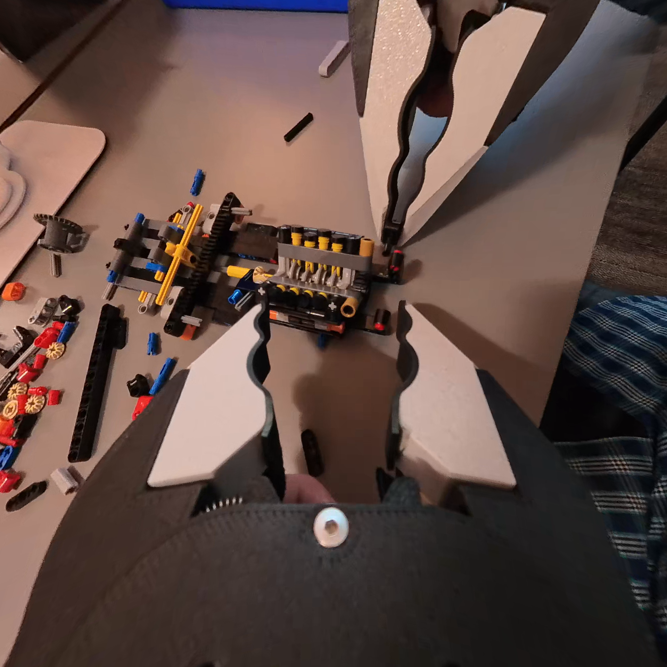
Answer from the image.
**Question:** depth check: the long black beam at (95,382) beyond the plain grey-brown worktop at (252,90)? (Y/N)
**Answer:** N.

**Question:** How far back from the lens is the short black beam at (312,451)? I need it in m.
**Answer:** 0.145 metres.

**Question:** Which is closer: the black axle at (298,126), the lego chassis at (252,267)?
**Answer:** The lego chassis.

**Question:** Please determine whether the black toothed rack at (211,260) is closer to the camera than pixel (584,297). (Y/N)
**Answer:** Y.

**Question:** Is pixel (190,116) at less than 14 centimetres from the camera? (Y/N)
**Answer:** N.

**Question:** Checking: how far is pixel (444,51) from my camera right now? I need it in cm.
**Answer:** 14.1 centimetres.

